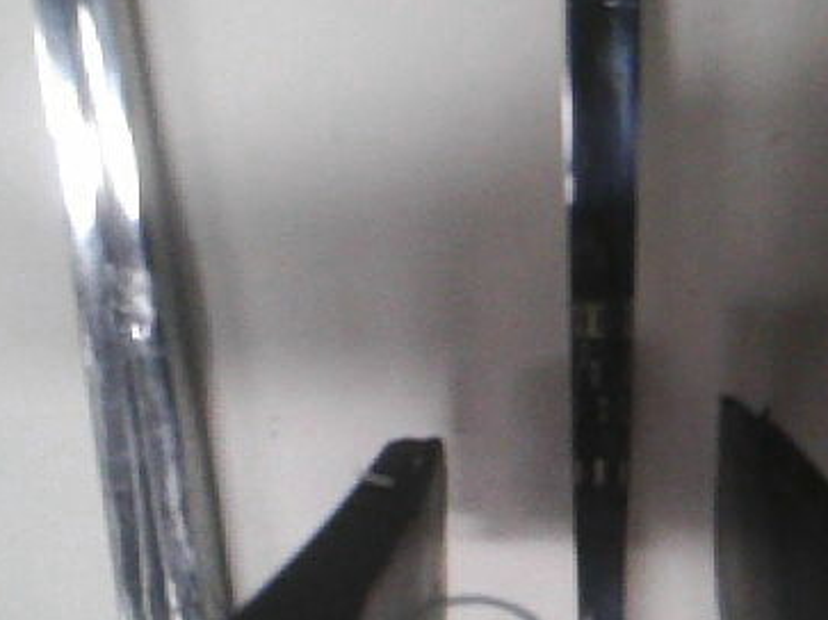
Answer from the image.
The distance from the fingertips to the thin shiny metal handle @ (x=165, y=527) is 2.3 inches.
